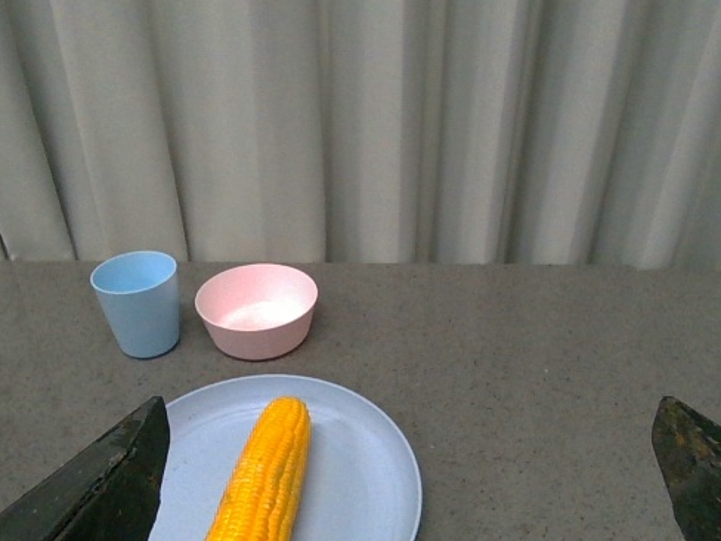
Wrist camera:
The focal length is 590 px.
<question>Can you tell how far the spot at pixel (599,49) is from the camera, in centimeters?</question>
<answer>60.8 centimeters from the camera.</answer>
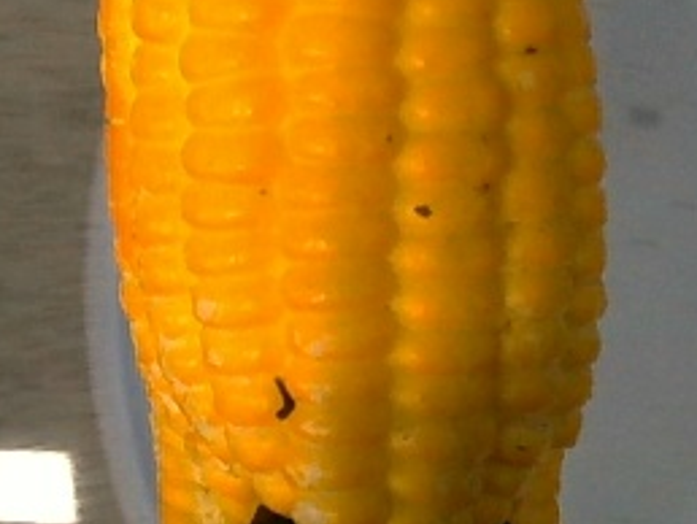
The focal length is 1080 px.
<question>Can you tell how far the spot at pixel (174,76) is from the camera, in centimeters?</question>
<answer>8.7 centimeters from the camera.</answer>
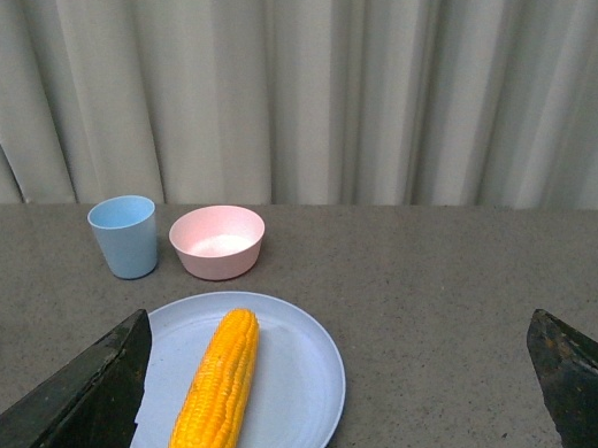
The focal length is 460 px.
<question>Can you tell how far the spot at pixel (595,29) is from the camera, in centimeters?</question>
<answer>59.0 centimeters from the camera.</answer>
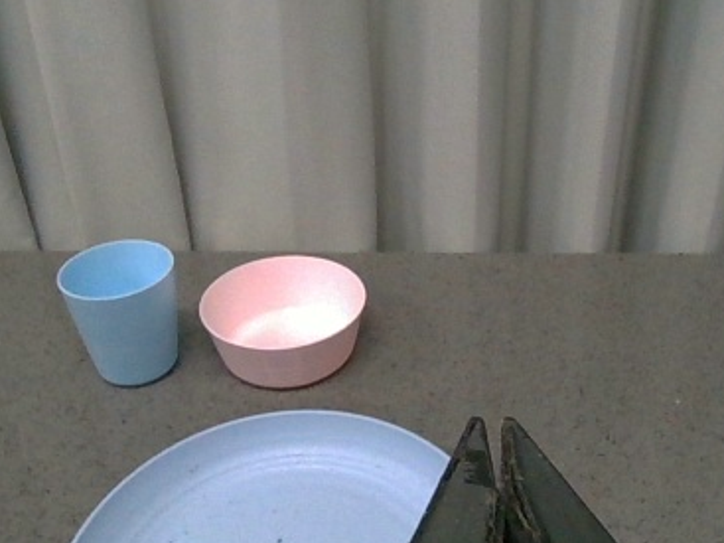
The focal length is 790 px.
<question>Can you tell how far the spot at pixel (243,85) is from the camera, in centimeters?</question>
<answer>63.8 centimeters from the camera.</answer>
